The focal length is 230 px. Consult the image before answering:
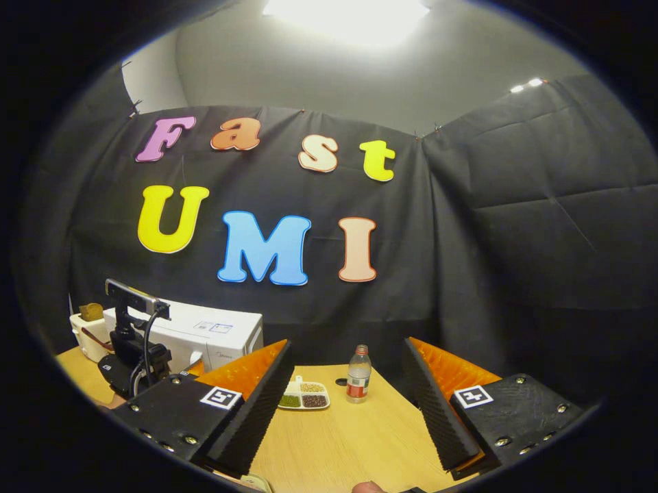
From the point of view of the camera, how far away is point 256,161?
2.791 ft

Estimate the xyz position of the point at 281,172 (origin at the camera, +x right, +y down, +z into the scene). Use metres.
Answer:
(-0.206, -0.353, 0.869)

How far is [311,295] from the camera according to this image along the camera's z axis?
0.828m

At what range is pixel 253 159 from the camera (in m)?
0.849

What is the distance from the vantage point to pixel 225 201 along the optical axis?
2.625ft

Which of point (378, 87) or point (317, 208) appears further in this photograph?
point (378, 87)

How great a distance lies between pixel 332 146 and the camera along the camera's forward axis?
3.094 feet

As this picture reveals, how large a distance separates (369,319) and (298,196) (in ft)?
2.121

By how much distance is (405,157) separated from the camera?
100.2 centimetres

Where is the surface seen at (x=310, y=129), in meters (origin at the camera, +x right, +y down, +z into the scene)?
(-0.101, -0.656, 0.938)

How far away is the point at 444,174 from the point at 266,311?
1.022 metres

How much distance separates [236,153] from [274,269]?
0.606 m

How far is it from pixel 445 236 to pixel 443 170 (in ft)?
1.180

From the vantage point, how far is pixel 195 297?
72.5 cm

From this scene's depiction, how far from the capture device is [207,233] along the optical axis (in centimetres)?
76.7

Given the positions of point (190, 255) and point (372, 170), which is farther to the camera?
point (372, 170)

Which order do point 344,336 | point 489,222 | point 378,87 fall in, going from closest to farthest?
point 489,222 → point 344,336 → point 378,87

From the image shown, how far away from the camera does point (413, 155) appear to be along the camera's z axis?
3.249ft

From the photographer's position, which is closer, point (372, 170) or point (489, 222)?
point (489, 222)

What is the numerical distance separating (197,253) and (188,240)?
6.8 cm

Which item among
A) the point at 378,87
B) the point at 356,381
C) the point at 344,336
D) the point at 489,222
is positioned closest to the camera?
the point at 356,381

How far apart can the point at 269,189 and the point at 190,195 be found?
1.133 ft

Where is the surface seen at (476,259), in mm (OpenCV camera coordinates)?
(574, 57, 719)
